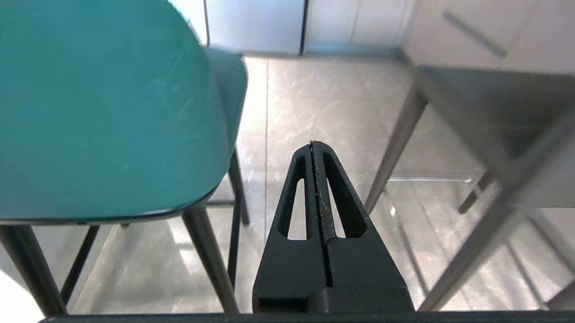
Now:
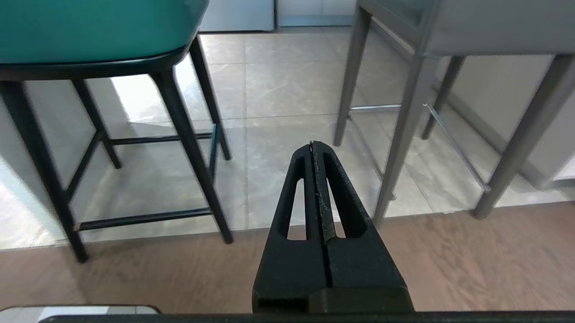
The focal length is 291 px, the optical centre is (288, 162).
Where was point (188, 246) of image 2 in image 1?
out of view
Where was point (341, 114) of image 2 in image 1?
[376, 184]
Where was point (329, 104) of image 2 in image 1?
[356, 157]
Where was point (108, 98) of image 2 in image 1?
hidden
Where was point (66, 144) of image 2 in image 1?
hidden
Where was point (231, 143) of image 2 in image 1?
[249, 202]
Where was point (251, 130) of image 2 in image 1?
[272, 186]
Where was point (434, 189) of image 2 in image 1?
[474, 284]
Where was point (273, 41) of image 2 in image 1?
[298, 68]
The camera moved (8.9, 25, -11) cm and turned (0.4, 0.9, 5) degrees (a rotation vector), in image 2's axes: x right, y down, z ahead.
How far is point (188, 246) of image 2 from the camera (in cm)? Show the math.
Same point in image 1: out of view, so can't triangulate
Estimated depth ≈ 85.2 cm
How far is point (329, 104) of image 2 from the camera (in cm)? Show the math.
Same point in image 1: (356, 157)
Lens distortion: small
Corrected for the turn = (356, 157) rotated by (-0.4, -0.9, -5) degrees = (351, 153)
Parallax in y = 153 - 104 = 49 px
Pixels from centre = 153 - 162 = -9 px
Depth = (focal length * move down - pixels from centre * move ahead) / parallax = (291 * 25 - (-9) * (-11)) / 49 = (7275 - 99) / 49 = 7176 / 49 = 146.4 cm
